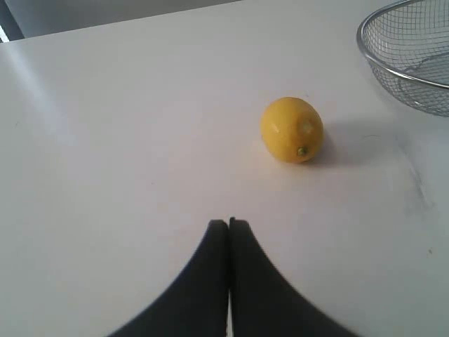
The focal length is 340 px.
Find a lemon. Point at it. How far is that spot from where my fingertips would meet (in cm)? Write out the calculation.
Where the fingertips would meet: pixel (228, 245), depth ≈ 12.0 cm
Lemon: pixel (292, 129), depth ≈ 28.2 cm
Ahead = object depth - fingertip depth = 28.2 - 12.0 = 16.2 cm
Right of the fingertips ≈ 5.5 cm
Down from the fingertips ≈ -5.1 cm
Distance = sqrt(ahead^2 + right^2 + down^2) = sqrt(16.2^2 + 5.5^2 + (-5.1)^2) = 17.9 cm
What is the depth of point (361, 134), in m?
0.338
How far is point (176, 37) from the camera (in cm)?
56.9
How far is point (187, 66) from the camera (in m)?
0.488
